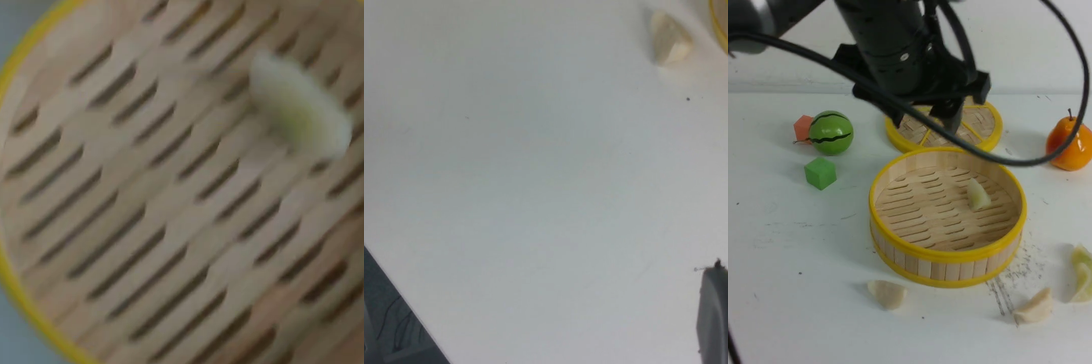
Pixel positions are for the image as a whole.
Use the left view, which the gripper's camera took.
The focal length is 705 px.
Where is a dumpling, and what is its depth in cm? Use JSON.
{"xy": [299, 113], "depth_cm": 34.4}
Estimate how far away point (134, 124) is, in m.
0.35
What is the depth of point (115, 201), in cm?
34.1
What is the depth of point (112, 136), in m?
0.34
